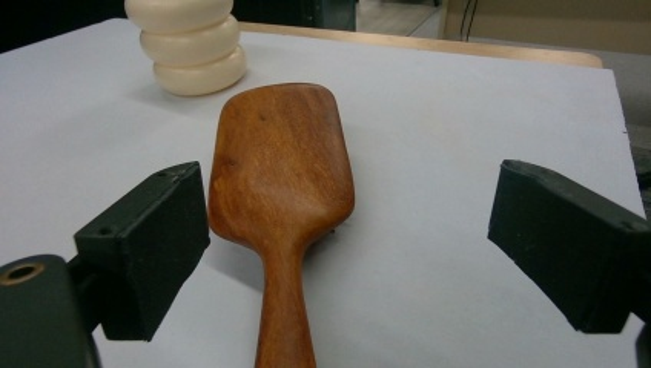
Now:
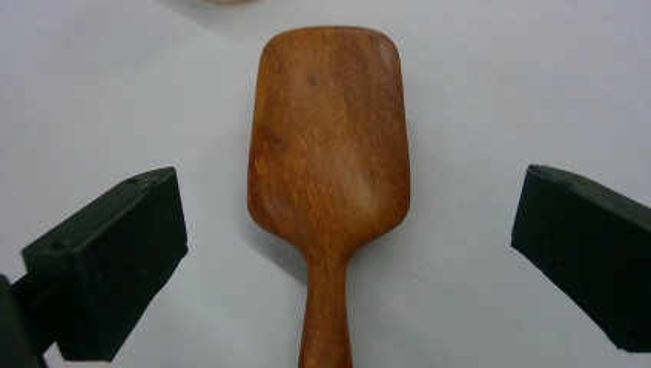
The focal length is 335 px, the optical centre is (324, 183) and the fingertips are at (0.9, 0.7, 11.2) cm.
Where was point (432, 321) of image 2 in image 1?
[394, 309]
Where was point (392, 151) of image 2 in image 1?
[333, 158]
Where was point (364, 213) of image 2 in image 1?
[312, 206]
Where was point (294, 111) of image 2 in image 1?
[247, 140]
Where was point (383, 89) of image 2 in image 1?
[322, 118]
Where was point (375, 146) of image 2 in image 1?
[318, 156]
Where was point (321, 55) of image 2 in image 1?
[269, 101]
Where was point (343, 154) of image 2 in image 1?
[290, 163]
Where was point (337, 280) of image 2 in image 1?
[291, 267]
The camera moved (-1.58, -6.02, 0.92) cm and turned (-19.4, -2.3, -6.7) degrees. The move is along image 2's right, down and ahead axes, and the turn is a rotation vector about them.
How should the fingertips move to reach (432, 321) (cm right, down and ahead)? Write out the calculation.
Same point in image 1: (394, 309)
Lens distortion: small
With the camera's turn undone = (394, 309) rotated by (19.4, 2.3, 6.7) degrees = (395, 198)
Shift in y = 198 - 321 = -123 px
Pixels from centre = 198 - 183 = 15 px
Depth = (focal length * move down - pixels from centre * move ahead) / shift = (335 * (-6.02) - 15 * 0.92) / (-123) = (-2016.7 - 13.8) / (-123) = -2030.5 / (-123) = 16.5 cm
Right of the camera = (x - centre x) * depth / focal length = (432 - 324) * 16.5 / 335 = 5.3 cm
Down from the camera = (y - centre y) * depth / focal length = (321 - 183) * 16.5 / 335 = 6.8 cm
From the fingertips = (right, down, depth) - fingertips = (5.3, 6.8, 16.5) - (0.9, 0.7, 11.2) = (4.4, 6.1, 5.3) cm
Between the fingers? no
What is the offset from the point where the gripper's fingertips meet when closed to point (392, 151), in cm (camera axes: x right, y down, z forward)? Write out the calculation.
Same point in image 1: (333, 158)
Lens distortion: small
With the camera's turn undone = (333, 158) rotated by (19.4, 2.3, 6.7) degrees = (358, 38)
Shift in y = 38 - 151 = -113 px
Pixels from centre = 38 - 183 = -145 px
Depth = (focal length * move down - pixels from centre * move ahead) / shift = (335 * (-6.02) - (-145) * 0.92) / (-113) = (-2016.7 - (-133.4)) / (-113) = -1883.3 / (-113) = 16.7 cm
Right of the camera = (x - centre x) * depth / focal length = (392 - 324) * 16.7 / 335 = 3.4 cm
Down from the camera = (y - centre y) * depth / focal length = (151 - 183) * 16.7 / 335 = -1.6 cm
From the fingertips = (right, down, depth) - fingertips = (3.4, -1.6, 16.7) - (0.9, 0.7, 11.2) = (2.5, -2.3, 5.5) cm
Between the fingers? no
